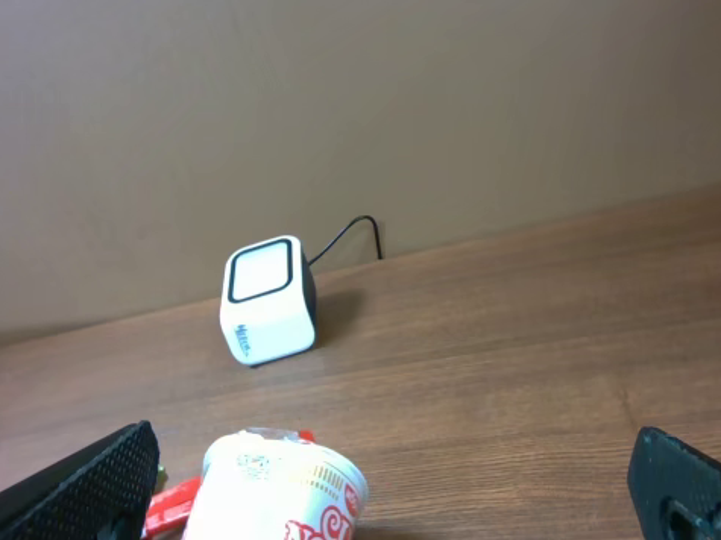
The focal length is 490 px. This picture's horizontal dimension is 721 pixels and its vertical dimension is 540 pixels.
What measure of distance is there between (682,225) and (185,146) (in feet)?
1.87

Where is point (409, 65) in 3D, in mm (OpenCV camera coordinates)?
(53, -222, 531)

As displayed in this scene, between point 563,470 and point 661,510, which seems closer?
point 661,510

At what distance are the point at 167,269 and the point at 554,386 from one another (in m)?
0.55

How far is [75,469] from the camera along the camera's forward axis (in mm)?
75

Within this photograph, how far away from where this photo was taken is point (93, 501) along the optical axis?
7.9 centimetres

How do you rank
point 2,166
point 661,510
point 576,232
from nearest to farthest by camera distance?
point 661,510, point 576,232, point 2,166

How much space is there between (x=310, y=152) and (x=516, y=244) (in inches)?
10.57

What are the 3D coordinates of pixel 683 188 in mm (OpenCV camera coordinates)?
(377, -95, 546)

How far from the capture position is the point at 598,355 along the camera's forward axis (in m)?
0.36

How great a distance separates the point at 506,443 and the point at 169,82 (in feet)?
1.73

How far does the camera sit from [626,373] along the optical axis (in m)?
0.34

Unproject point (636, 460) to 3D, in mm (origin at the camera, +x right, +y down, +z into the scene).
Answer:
(52, 36, 89)

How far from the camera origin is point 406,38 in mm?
519

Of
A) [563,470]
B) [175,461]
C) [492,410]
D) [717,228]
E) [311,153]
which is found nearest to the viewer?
[563,470]

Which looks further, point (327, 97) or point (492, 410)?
point (327, 97)

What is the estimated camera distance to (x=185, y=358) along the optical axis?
0.58m

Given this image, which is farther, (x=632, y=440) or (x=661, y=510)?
(x=632, y=440)

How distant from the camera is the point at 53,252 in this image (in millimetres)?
724

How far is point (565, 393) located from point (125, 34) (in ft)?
1.91

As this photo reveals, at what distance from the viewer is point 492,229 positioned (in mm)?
608

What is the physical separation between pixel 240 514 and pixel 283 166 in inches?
17.60

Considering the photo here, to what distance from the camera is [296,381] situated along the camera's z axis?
463 millimetres
